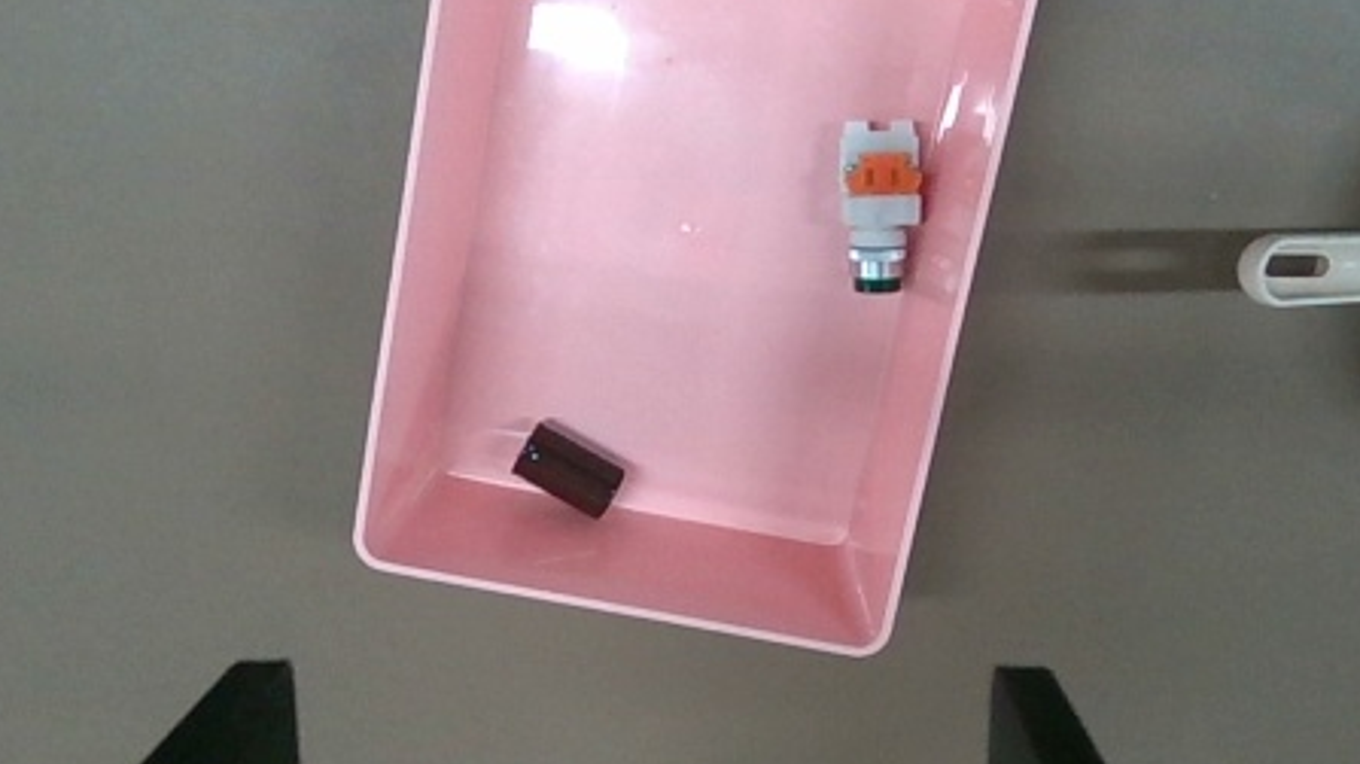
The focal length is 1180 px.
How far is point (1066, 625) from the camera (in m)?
0.631
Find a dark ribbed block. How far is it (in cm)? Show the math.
Location: (567, 467)
Endpoints: (524, 443), (614, 494)
Span in pixels = sqrt((614 - 524)^2 + (494 - 443)^2) = 103 px
Actual span ≈ 5.3 cm
Depth = focal length * actual span / span in pixels = 1180 * 5.3 / 103 = 60.7 cm
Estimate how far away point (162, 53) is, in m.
0.579
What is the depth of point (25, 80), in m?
0.581
